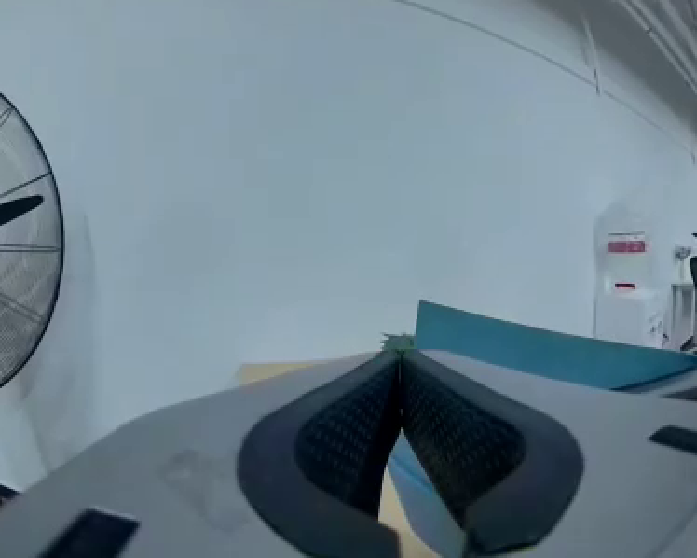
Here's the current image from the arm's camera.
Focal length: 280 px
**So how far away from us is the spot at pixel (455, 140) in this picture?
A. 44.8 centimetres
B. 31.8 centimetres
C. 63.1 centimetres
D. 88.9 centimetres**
D

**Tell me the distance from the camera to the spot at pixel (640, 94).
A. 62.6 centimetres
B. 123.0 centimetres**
B

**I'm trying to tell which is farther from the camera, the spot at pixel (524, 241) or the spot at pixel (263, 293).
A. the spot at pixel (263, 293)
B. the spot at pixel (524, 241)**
B

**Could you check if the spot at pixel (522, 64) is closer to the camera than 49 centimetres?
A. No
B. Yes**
A

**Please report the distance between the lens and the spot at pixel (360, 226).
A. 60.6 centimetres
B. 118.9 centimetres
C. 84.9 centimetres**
C

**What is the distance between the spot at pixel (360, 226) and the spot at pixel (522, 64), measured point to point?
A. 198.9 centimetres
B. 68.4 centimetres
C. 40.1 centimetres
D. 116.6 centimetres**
D

